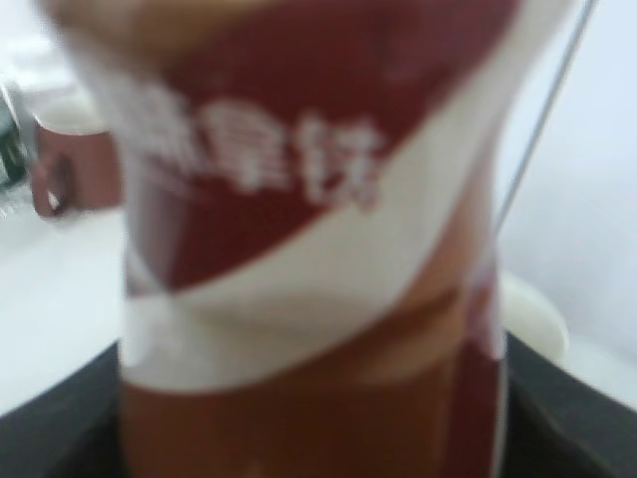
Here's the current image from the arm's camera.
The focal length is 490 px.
quick q: the spot at pixel (108, 436) farther from cam than the spot at pixel (569, 167)? (yes/no)
Answer: No.
Find the distance between the spot at pixel (520, 439) and the camera. Measure in cm.
Answer: 6.9 centimetres.
Is the spot at pixel (590, 254) further back in the scene than the spot at pixel (107, 407)? (yes/no)
Answer: Yes.
